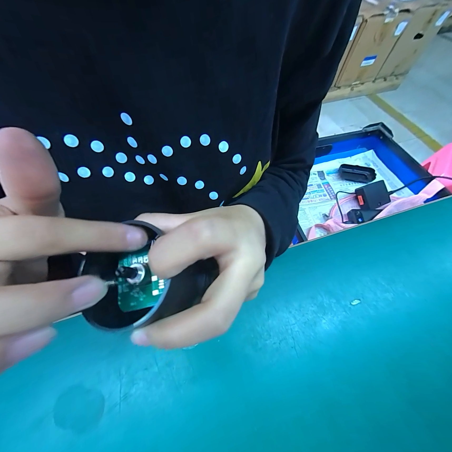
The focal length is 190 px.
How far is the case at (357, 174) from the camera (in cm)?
64.8
